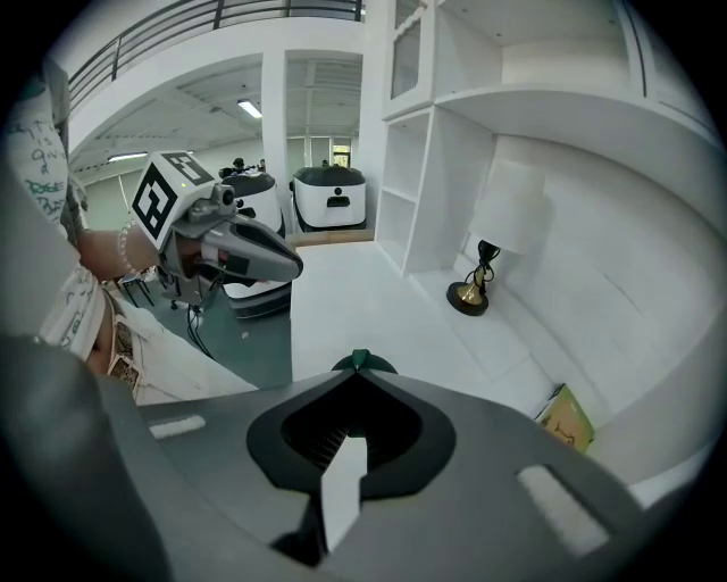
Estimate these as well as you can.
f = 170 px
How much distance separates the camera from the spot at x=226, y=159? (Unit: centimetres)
Around 347.4 centimetres.
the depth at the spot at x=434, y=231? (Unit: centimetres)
Around 49.7 centimetres.
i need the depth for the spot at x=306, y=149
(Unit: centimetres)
Around 461.9 centimetres.
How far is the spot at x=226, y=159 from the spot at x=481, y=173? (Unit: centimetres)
Around 615.7 centimetres.
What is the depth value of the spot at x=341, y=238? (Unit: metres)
Around 1.026 metres.
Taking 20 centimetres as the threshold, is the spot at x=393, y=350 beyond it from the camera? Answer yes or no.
Yes.
